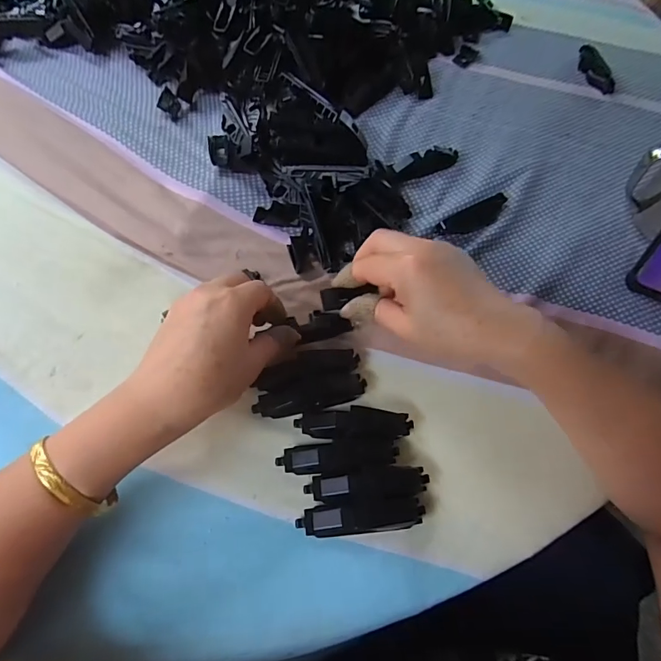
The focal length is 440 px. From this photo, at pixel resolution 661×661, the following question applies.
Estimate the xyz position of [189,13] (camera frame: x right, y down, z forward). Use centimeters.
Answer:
(-14.6, -32.9, 45.9)

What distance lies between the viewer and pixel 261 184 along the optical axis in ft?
1.371

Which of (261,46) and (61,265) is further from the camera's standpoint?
(261,46)

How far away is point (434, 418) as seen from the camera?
321mm

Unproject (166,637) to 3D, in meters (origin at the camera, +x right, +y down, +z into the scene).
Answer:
(-0.095, 0.177, 0.256)

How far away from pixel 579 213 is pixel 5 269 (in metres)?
0.510

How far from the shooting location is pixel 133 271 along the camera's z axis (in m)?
0.358

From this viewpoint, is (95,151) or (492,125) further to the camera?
(492,125)

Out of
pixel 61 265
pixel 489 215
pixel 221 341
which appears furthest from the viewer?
pixel 489 215

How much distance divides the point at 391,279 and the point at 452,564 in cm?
18.6

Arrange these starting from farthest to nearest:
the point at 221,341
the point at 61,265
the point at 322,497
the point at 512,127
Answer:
the point at 512,127 → the point at 61,265 → the point at 322,497 → the point at 221,341

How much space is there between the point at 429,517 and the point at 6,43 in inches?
25.38

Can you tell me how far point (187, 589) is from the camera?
266 millimetres

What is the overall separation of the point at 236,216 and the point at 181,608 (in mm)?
296

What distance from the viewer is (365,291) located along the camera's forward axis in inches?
12.45

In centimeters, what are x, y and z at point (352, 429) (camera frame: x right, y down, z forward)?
(1.5, 6.6, 29.5)

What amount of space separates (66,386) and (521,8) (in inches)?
28.30

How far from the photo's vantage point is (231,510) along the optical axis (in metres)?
0.288

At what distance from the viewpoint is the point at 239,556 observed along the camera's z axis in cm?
27.7

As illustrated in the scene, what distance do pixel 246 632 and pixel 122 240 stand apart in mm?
303

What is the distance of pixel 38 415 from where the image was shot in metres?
0.305

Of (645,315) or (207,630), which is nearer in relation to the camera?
(207,630)

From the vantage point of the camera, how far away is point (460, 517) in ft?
0.984
